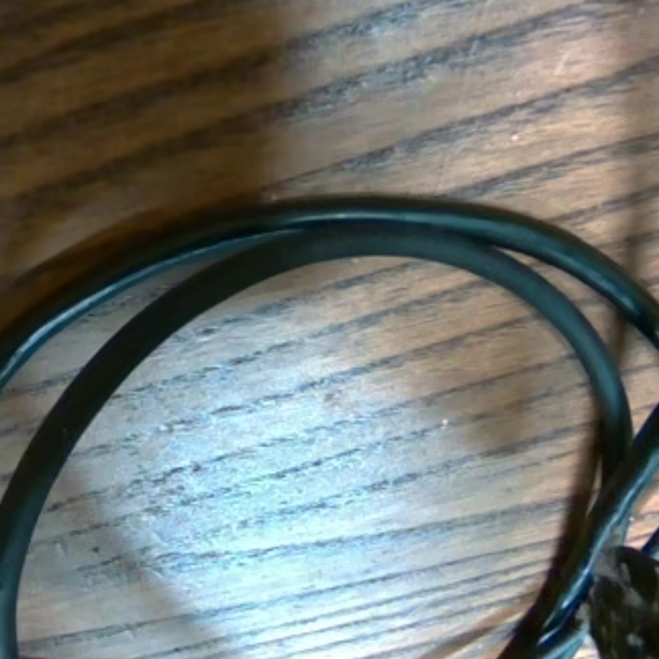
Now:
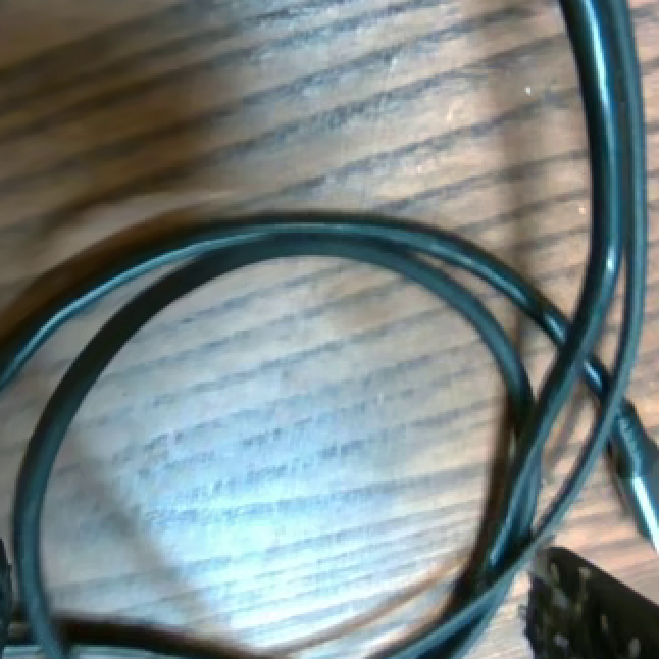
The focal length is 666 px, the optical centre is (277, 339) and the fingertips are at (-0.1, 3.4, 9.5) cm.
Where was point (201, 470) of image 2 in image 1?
[224, 506]
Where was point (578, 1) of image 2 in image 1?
out of view
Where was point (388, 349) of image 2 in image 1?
[459, 367]
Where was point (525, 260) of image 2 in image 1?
[637, 257]
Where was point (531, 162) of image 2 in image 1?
out of view
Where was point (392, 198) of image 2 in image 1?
[477, 178]
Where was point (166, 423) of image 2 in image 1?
[182, 453]
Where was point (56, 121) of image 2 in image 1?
[35, 68]
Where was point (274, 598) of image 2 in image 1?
[305, 647]
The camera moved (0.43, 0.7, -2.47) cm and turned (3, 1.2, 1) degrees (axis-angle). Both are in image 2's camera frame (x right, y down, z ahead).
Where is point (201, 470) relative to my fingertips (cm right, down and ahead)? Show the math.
In image 1: (224, 506)
Lens distortion: small
Without the rotation = (224, 506) rotated by (-3, -1.2, -1) degrees = (212, 545)
Shift in y = 545 − 470 = 75 px
Pixels from centre = 545 − 339 = 206 px
Depth = (focal length × move down − pixels from centre × move ahead) / shift = (666 × 0.7 − 206 × (-2.47)) / 75 = (466.2 − (-508.82)) / 75 = 975.02 / 75 = 13.0 cm
Right of the camera = (x − centre x) × depth / focal length = (201 − 277) × 13.0 / 666 = -1.5 cm
Down from the camera = (y − centre y) × depth / focal length = (470 − 339) × 13.0 / 666 = 2.6 cm
Offset = (right, down, depth) − fingertips = (-1.5, 2.6, 13.0) − (-0.1, 3.4, 9.5) = (-1.4, -0.8, 3.5) cm
Between the fingers? no
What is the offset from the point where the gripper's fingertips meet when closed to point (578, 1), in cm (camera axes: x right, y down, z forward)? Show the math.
In image 1: out of view, so can't triangulate
Depth ≈ 9.5 cm
Right of the camera = (x − centre x) × depth / focal length = (578 − 277) × 9.5 / 666 = 4.3 cm
Down from the camera = (y − centre y) × depth / focal length = (1 − 339) × 9.5 / 666 = -4.8 cm
Offset = (right, down, depth) − fingertips = (4.3, -4.8, 9.5) − (-0.1, 3.4, 9.5) = (4.4, -8.2, 0.0) cm
Between the fingers? no
